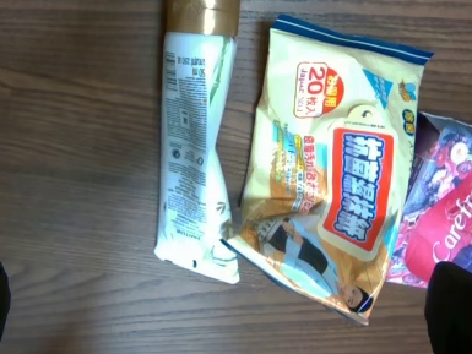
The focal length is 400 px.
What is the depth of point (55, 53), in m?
0.29
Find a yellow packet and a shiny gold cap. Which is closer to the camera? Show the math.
Yellow packet: at (336, 110), depth ≈ 27.5 cm
Shiny gold cap: at (202, 12), depth ≈ 24.4 cm
Compare the depths: 24.4 < 27.5
Closer: shiny gold cap
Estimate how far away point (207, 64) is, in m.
0.25
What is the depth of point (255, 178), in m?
0.32
